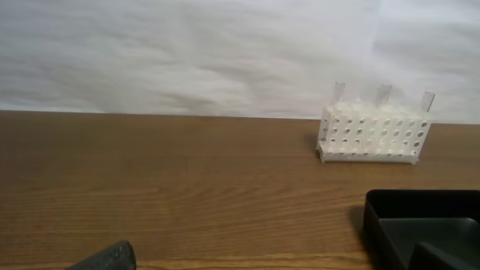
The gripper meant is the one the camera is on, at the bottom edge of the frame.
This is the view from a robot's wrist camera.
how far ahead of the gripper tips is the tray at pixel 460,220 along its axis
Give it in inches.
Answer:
9.3 in.
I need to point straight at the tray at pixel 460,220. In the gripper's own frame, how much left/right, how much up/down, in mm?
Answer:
Right 252 mm; down 173 mm.
